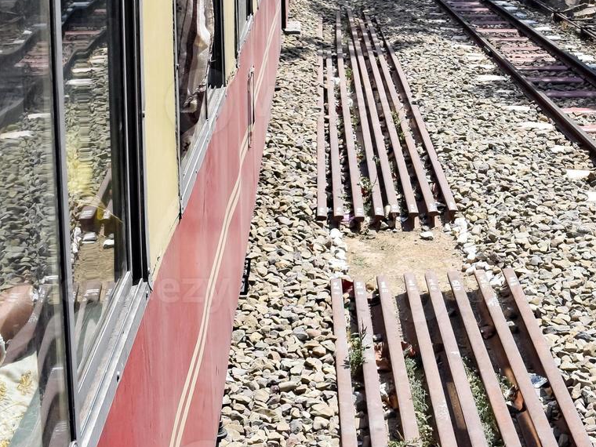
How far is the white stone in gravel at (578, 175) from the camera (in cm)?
795.3
